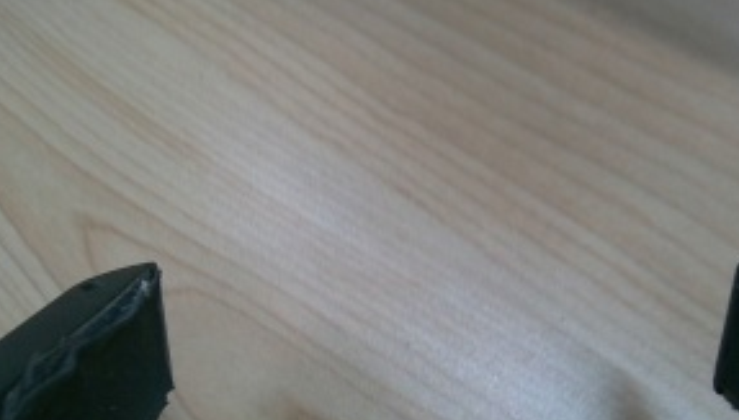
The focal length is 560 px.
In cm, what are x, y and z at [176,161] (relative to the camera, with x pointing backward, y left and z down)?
(-14.9, 5.0, -1.3)

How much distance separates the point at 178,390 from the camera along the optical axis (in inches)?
4.59

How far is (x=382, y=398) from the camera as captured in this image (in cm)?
11.3

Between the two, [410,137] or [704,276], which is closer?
[704,276]

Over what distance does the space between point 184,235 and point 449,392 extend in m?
0.073

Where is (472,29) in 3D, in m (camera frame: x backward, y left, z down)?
(-0.169, -0.031, -0.053)

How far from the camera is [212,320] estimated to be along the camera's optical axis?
12.5 centimetres

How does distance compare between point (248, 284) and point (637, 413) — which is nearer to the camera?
point (637, 413)

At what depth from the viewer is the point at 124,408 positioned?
0.243ft

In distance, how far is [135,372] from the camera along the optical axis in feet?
0.254

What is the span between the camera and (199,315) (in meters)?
0.125

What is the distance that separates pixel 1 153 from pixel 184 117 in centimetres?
4.9

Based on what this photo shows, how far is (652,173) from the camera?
5.43 inches

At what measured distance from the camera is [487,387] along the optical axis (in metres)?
0.113

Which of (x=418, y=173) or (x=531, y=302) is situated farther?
(x=418, y=173)

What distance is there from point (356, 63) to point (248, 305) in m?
0.078

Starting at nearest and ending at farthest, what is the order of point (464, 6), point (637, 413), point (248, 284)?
point (637, 413), point (248, 284), point (464, 6)

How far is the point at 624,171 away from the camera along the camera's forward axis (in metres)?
0.139

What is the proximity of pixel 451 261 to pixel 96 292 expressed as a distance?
0.076m

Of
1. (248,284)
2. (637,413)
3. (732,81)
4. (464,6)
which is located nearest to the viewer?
(637,413)

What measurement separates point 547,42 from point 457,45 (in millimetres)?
26

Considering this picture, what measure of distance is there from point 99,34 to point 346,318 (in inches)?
4.80

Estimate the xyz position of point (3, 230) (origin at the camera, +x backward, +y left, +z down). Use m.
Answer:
(-0.141, 0.090, 0.005)
